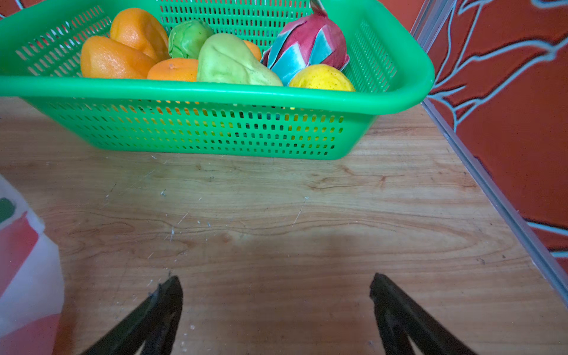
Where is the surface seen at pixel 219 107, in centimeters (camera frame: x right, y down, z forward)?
(-4.7, -5.0, 16.0)

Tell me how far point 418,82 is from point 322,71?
0.279 feet

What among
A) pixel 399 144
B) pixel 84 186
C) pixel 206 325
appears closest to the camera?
pixel 206 325

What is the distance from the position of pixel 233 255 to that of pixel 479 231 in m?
0.22

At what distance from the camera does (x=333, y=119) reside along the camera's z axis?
0.543ft

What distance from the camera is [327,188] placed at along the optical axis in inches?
7.93

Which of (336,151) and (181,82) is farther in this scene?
(336,151)

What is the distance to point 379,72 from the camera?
205mm

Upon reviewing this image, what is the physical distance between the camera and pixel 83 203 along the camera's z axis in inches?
7.33

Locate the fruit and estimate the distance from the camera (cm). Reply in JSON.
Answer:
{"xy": [227, 61], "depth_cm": 18.5}

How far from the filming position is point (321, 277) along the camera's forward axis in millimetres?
154

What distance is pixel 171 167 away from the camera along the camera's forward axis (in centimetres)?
21.3

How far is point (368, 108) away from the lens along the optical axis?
13.6cm

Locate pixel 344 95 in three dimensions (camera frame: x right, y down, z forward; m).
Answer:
(0.044, -0.049, 0.134)

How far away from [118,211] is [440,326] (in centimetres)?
23.2

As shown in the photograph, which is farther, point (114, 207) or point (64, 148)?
point (64, 148)

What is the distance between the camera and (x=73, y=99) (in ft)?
0.52

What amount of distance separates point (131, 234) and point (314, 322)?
0.528 feet
